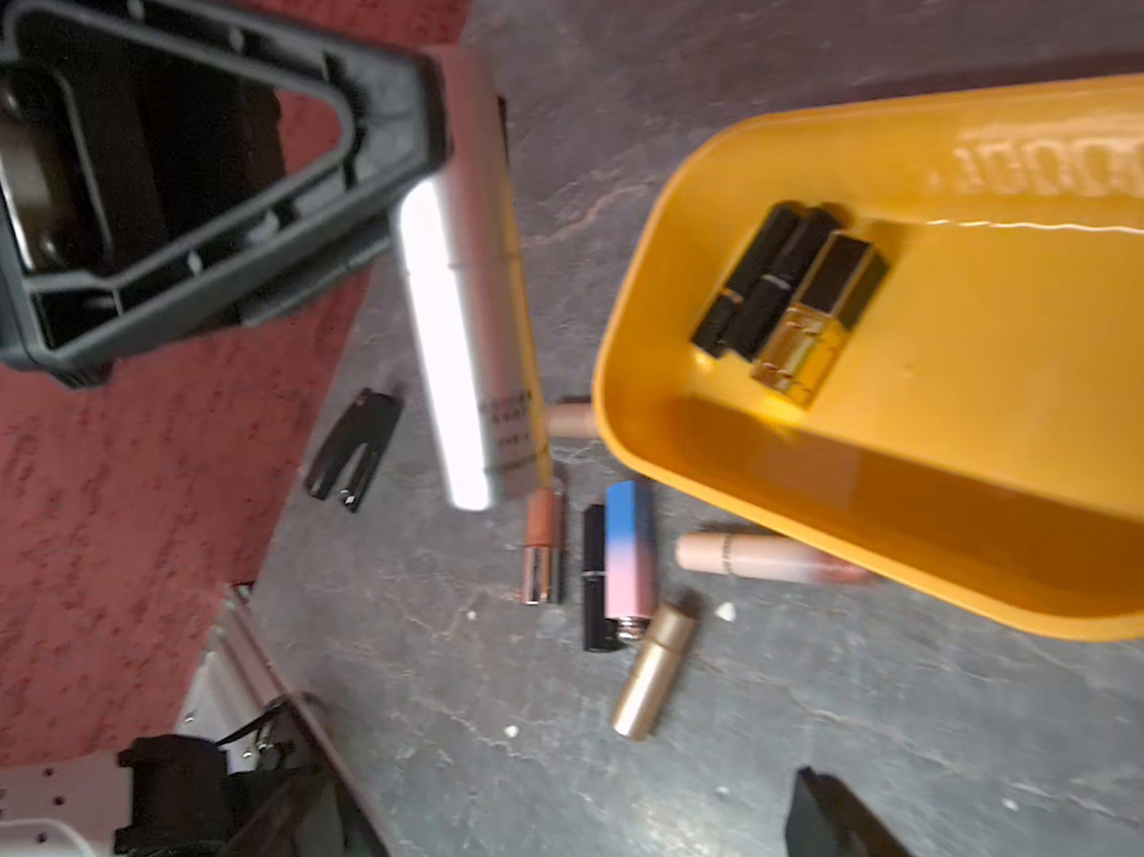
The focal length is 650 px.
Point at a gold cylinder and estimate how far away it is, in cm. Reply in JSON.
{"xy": [672, 628], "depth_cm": 32.3}
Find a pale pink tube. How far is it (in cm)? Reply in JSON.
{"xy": [755, 556], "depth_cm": 30.0}
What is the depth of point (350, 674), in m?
0.53
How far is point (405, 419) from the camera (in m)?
0.57
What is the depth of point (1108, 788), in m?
0.21
